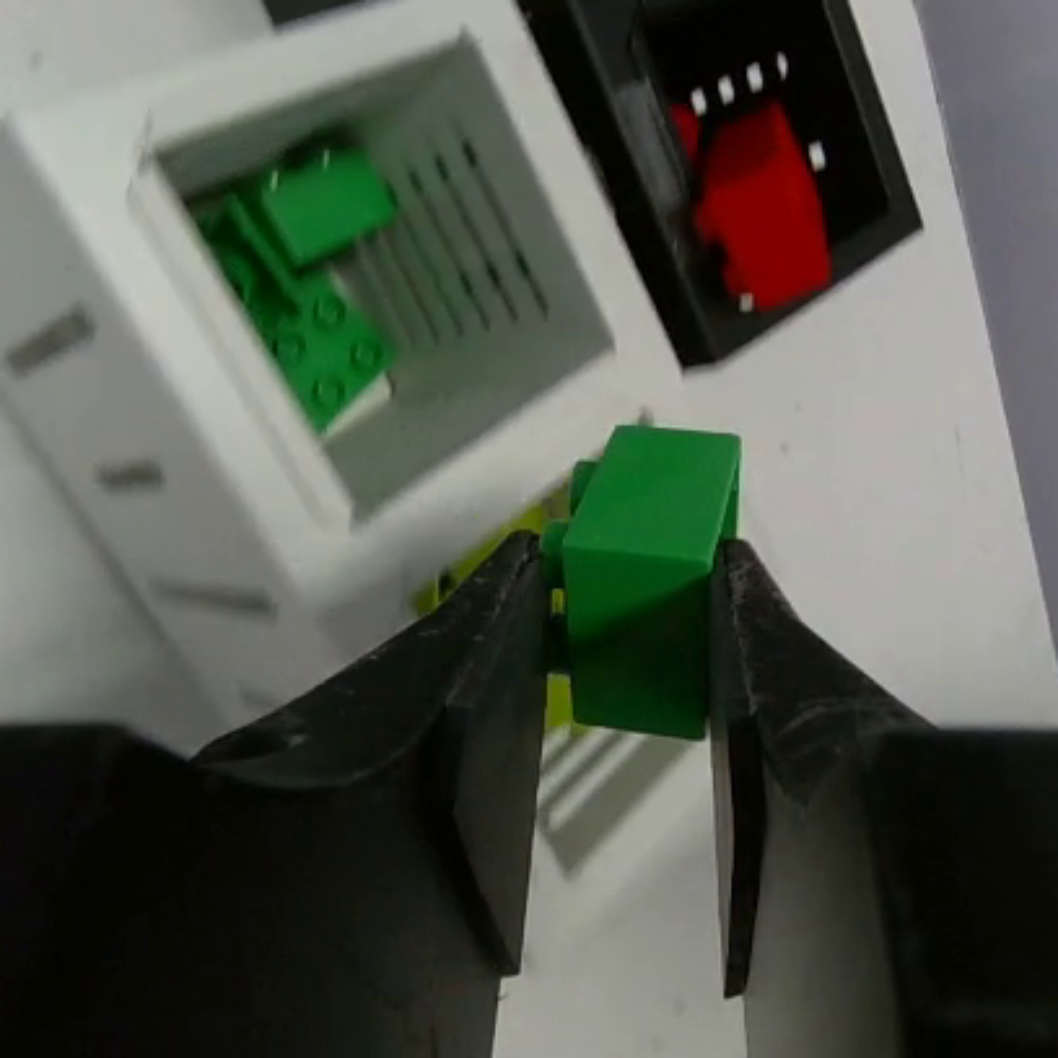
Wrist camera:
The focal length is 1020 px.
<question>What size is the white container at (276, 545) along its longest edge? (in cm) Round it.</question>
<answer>15</answer>
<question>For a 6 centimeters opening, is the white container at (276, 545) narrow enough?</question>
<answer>no</answer>
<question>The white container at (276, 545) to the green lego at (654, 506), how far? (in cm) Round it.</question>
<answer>8</answer>
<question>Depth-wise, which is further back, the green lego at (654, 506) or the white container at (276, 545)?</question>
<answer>white container</answer>
